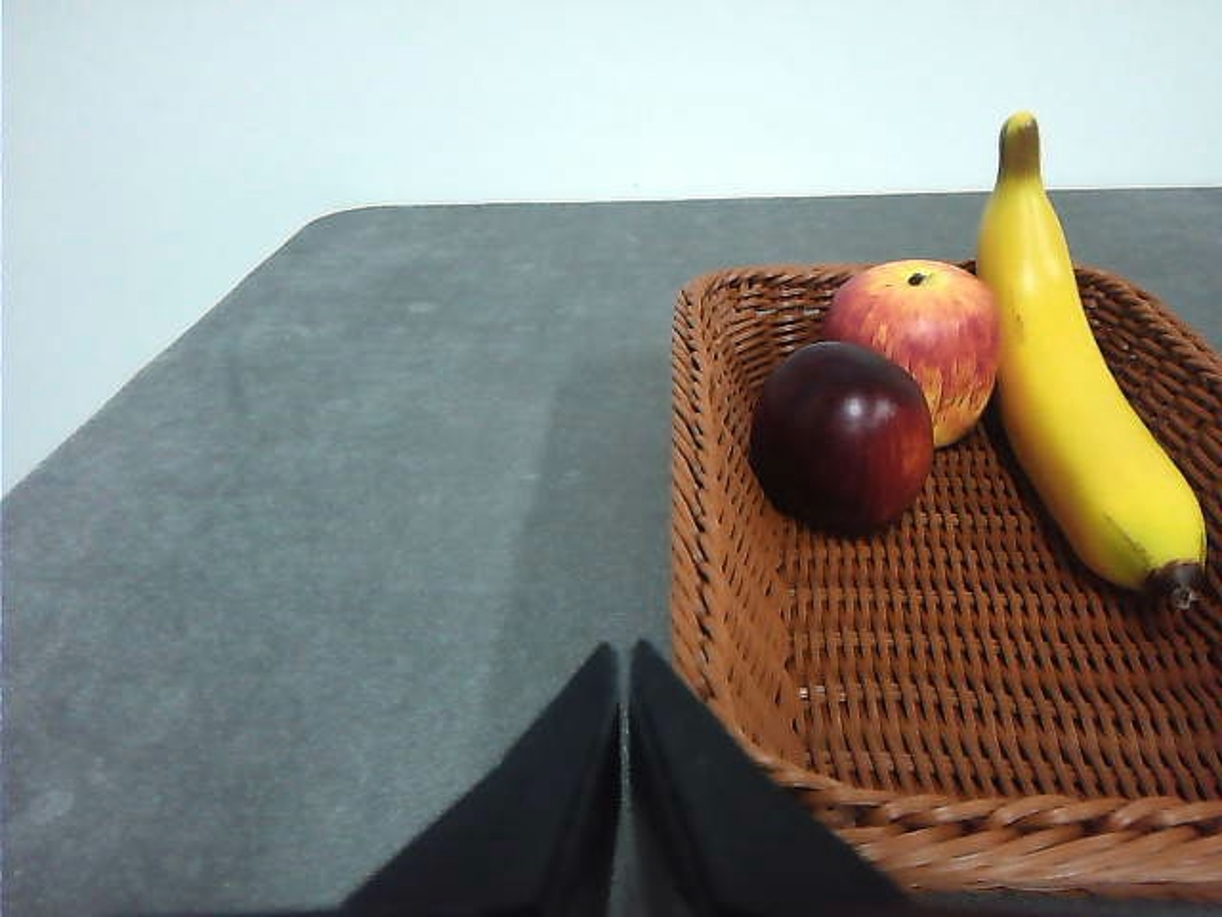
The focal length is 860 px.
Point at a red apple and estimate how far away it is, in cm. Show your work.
Pixel: (927, 314)
Opposite edges: (864, 271), (990, 393)
Size in the image = √((990 - 864)² + (393 - 271)²) = 175 px
Physical size ≈ 6.8 cm
Depth = focal length × physical size / size in the image = 860 × 6.8 / 175 = 33.4 cm
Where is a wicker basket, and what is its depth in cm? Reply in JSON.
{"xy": [995, 717], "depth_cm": 24.5}
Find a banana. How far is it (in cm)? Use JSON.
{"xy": [1127, 511], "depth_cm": 27.1}
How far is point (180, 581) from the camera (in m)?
0.32
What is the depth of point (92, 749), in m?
0.25
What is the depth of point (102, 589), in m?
0.31
